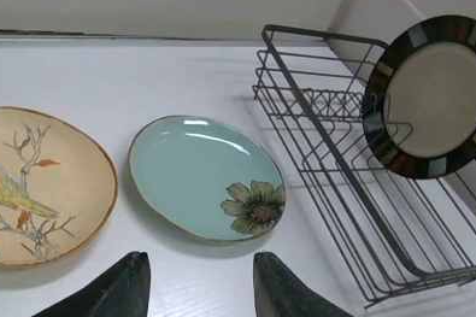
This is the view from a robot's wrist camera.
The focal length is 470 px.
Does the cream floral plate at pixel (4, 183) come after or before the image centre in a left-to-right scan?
Before
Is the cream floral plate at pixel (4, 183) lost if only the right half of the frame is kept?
Yes
